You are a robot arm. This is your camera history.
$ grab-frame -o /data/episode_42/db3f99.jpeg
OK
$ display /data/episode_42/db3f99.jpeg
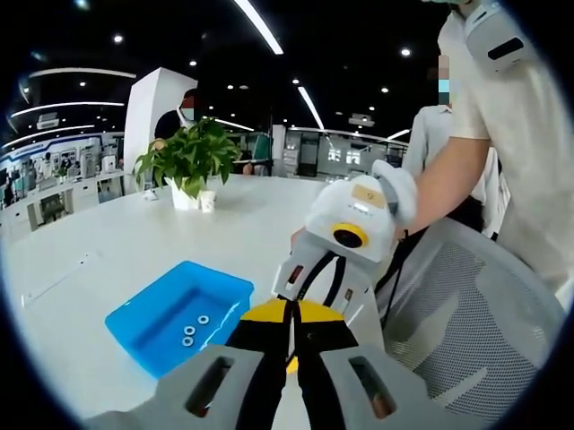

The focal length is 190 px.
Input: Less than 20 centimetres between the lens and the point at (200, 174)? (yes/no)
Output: no
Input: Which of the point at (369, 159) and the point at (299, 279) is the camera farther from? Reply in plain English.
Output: the point at (369, 159)
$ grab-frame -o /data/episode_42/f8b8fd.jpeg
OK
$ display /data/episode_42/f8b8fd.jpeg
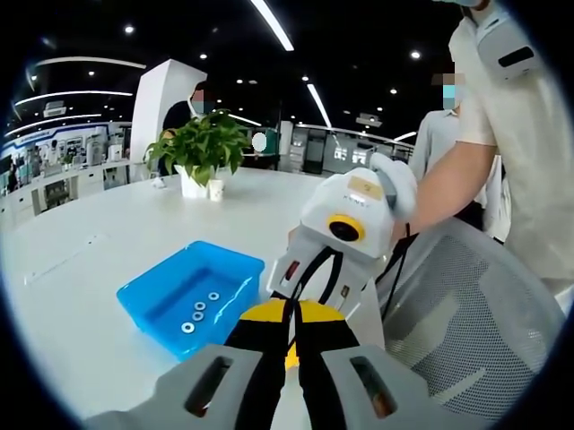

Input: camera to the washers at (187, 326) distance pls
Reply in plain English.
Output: Depth: 16.9 centimetres.
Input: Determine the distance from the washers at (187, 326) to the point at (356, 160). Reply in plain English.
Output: About 522.3 centimetres apart.
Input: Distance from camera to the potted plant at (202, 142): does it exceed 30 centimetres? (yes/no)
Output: yes
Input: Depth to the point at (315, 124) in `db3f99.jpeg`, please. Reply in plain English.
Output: Looks like 463.5 centimetres.
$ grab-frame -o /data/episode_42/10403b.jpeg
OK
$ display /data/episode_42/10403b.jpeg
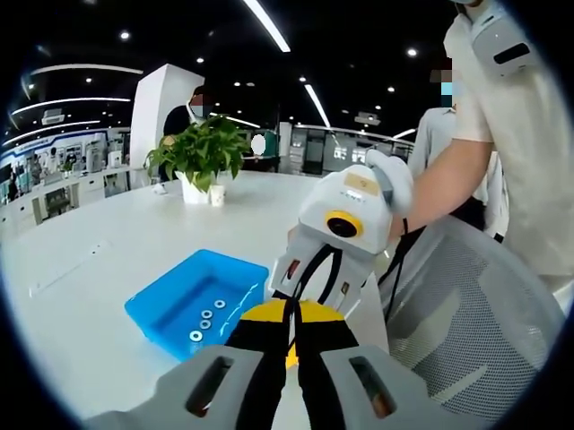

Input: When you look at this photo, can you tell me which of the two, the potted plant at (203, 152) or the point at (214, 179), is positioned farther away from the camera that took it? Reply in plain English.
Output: I think the point at (214, 179).
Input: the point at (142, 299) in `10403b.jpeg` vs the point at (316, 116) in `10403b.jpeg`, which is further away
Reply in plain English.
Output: The point at (316, 116) in `10403b.jpeg`, by depth.
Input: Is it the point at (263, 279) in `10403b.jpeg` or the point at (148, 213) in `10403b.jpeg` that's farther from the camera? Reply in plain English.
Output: The point at (148, 213) in `10403b.jpeg`.
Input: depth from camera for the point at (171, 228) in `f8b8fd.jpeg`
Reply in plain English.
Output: Looks like 39.7 centimetres.
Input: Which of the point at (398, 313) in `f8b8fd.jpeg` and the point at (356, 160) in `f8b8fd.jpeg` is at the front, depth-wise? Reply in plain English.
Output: The point at (398, 313) in `f8b8fd.jpeg`.
